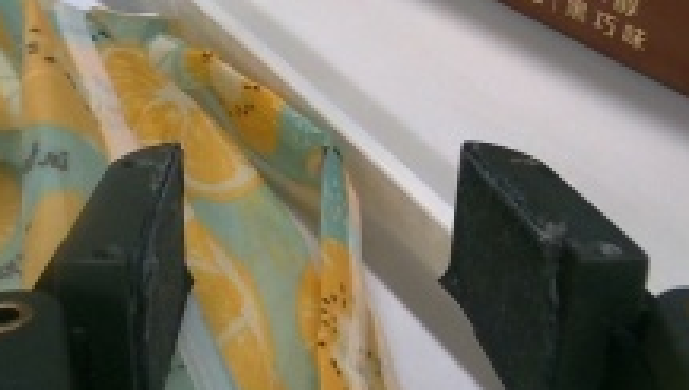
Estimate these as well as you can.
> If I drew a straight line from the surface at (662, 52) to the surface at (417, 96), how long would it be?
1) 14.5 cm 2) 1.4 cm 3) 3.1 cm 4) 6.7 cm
4
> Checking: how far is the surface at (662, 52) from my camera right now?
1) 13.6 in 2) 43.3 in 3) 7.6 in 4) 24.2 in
3
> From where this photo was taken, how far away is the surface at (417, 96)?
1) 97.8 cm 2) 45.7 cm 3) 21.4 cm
3
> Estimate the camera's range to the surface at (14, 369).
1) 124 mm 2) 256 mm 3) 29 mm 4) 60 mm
4
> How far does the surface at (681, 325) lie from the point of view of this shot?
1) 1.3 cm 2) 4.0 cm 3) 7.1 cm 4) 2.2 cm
3
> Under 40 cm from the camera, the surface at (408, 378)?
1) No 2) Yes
2
